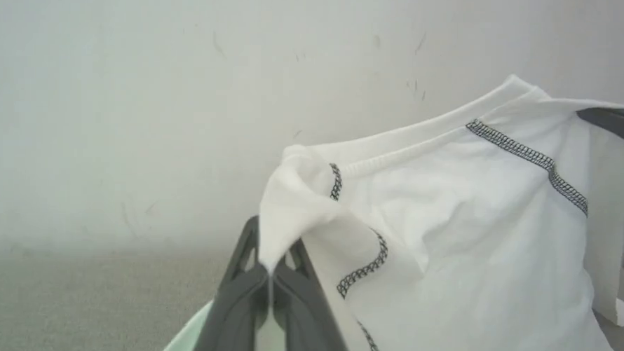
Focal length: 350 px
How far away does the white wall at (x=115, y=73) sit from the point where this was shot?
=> I'd estimate 0.38 m.
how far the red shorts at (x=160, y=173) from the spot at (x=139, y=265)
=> I don't see any red shorts in this image.
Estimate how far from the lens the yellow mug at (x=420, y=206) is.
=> I don't see a yellow mug.
